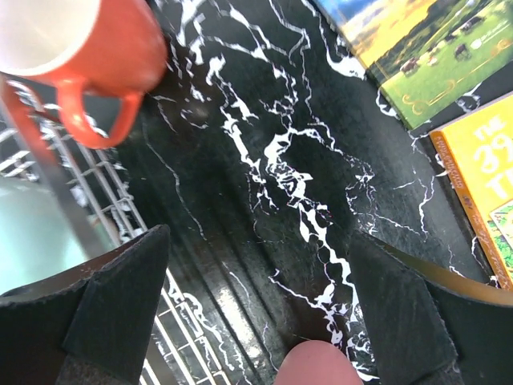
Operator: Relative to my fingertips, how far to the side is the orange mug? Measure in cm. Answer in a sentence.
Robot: Laterally, the orange mug lies away from the gripper tips by 8.0cm to the left.
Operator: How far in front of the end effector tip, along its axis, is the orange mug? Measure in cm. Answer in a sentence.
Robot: Depth-wise, along the approach, the orange mug lies in front of the fingers by 7.5cm.
